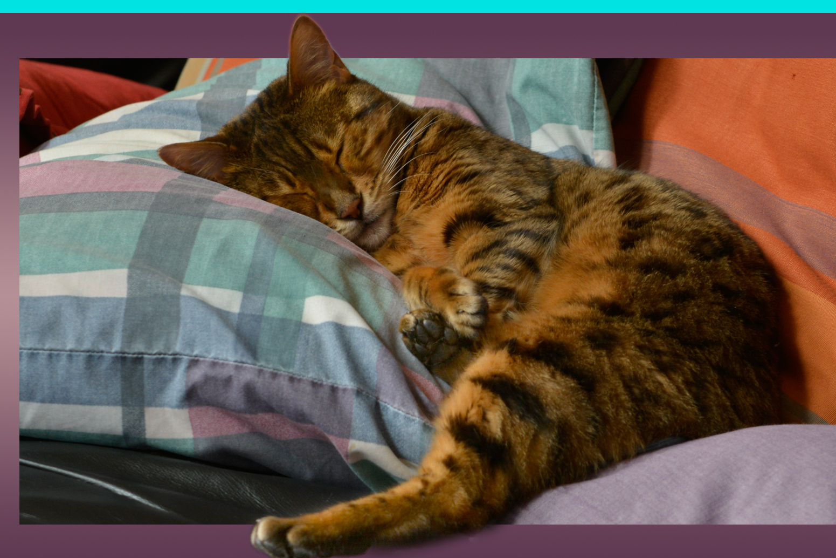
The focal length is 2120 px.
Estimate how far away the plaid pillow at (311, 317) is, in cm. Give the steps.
Endpoints: (20, 161), (613, 161)
Actual span ≈ 39.3 cm
Span in the image = 613 - 20 = 593 px
Distance = focal length * actual span / span in the image = 2120 * 39.3 / 593 = 140.5 cm
